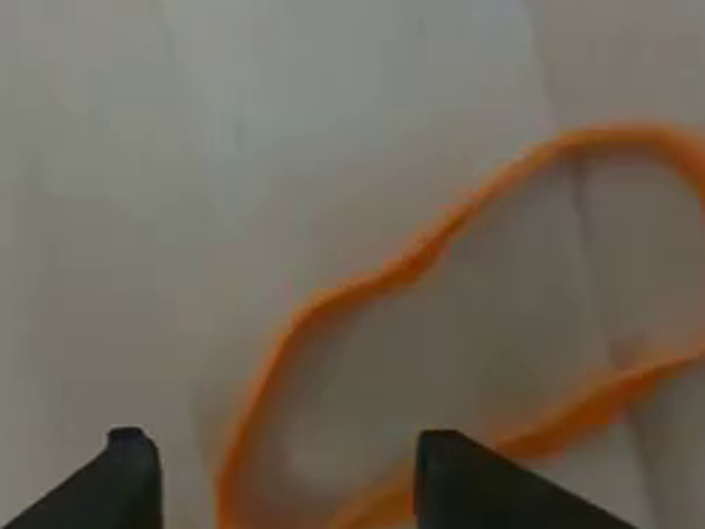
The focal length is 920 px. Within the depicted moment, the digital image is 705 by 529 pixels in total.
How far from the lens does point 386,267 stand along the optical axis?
0.115 meters

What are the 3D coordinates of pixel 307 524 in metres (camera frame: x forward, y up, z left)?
(0.115, -0.033, 0.006)

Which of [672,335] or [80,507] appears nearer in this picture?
[80,507]

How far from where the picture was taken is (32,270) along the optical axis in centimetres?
11.2

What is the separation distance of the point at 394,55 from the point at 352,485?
2.10 inches

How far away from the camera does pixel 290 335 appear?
0.114 m

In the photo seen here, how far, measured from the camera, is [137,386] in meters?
0.114

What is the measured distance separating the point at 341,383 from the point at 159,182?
0.034 meters

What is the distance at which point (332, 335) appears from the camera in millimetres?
115

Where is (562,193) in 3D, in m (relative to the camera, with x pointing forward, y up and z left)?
(0.117, 0.008, -0.025)

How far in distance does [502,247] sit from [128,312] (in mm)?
47

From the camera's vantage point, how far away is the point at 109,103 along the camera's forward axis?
0.369ft

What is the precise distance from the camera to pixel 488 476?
0.093 meters

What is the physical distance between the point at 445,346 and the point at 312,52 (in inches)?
1.56

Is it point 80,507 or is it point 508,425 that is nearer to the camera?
point 80,507

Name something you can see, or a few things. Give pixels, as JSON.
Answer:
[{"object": "orange rubber band", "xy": [499, 343]}]

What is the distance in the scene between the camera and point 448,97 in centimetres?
11.6
